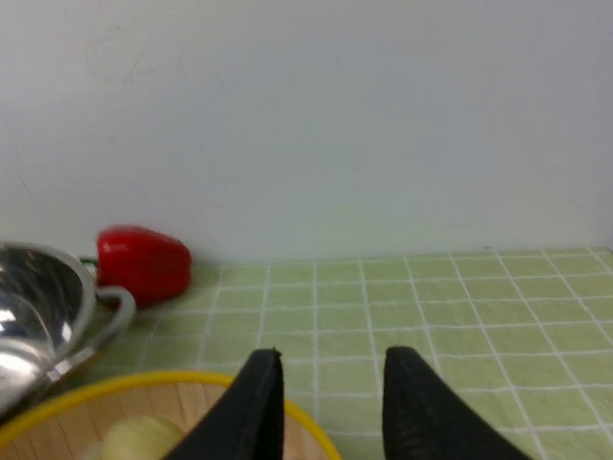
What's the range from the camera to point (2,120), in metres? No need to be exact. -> ~0.55 metres
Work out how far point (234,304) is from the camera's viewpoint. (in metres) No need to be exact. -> ~0.55 metres
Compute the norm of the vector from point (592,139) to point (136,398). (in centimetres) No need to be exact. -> ~47 centimetres
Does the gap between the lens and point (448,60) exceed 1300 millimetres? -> nope
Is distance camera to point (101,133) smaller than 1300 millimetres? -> yep
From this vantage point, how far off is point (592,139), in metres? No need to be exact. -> ~0.56 metres
